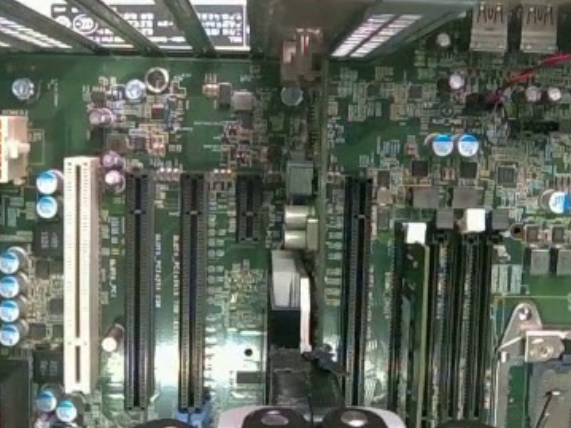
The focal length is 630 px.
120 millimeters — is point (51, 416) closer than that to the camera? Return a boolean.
false
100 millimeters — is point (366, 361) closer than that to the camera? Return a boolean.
false
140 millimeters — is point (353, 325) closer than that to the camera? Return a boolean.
false
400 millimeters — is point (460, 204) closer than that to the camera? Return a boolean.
true
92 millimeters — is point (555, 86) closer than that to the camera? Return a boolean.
false
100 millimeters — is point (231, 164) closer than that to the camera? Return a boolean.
false
